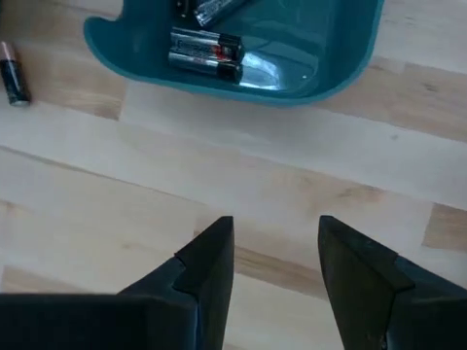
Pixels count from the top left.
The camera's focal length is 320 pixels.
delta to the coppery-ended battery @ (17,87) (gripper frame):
0.19 m to the left, then 0.04 m up, then 0.16 m forward
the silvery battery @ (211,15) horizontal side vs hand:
left
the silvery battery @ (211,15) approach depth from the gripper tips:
0.15 m
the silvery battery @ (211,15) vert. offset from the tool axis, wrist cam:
0.09 m up
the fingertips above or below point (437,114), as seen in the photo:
below
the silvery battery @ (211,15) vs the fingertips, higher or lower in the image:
higher
